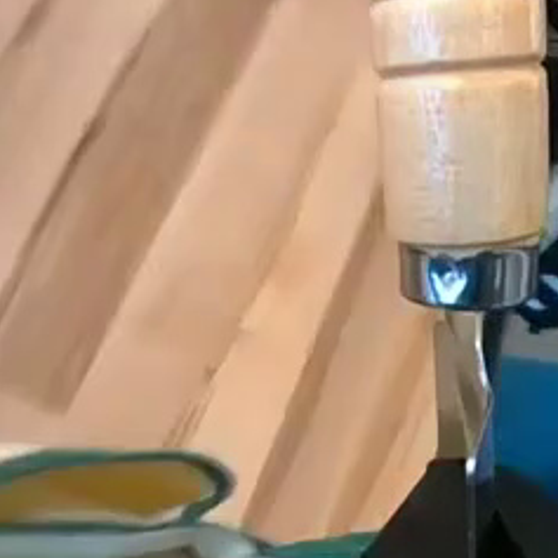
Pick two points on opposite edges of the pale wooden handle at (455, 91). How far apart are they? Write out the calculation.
Actual size: about 1.7 cm
Edge pixels: (380, 94), (545, 88)
Size in the image = sqrt((545 - 380)^2 + (94 - 88)^2) = 165 px
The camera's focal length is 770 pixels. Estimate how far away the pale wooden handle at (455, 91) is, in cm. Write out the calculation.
Depth = focal length * actual size / size in the image = 770 * 1.7 / 165 = 7.9 cm
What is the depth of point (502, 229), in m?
0.081
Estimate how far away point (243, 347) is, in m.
0.344
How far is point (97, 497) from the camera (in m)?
0.198
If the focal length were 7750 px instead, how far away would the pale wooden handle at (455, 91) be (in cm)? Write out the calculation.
Depth = focal length * actual size / size in the image = 7750 * 1.7 / 165 = 79.8 cm
